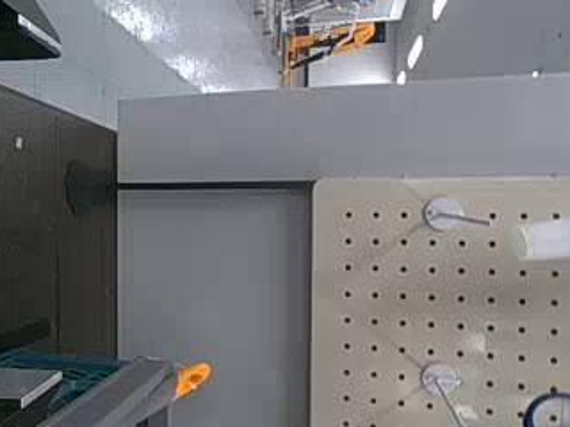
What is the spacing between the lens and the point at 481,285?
0.41 meters

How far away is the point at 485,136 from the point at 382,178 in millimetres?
125

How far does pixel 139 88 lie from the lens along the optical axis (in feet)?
5.33

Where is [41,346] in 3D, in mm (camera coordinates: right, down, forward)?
(-240, 131, 361)

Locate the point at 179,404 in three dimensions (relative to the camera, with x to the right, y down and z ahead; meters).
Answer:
(-0.137, 0.248, 0.486)

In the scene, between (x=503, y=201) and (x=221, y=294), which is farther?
(x=221, y=294)

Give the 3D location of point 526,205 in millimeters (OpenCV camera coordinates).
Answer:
(242, -8, 406)

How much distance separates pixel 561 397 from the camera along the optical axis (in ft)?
1.06

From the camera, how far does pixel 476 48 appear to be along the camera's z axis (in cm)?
250.1

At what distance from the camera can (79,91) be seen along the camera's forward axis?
4.118ft

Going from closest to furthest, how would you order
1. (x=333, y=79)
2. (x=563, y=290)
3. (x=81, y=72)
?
(x=563, y=290)
(x=81, y=72)
(x=333, y=79)

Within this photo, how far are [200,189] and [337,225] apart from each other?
172 millimetres

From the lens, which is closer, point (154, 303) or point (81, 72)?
point (154, 303)

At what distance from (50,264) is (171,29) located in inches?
72.84

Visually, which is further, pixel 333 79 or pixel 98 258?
pixel 333 79

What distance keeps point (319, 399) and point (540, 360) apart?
0.23m

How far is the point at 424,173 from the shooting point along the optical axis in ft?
1.46

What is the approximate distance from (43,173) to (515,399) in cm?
53.0

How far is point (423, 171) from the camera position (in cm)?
44.6

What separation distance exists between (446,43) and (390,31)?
62.2 centimetres

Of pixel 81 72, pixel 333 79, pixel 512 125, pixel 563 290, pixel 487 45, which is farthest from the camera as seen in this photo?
pixel 333 79

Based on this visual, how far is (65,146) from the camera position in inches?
15.74

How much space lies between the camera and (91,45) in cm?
131.3
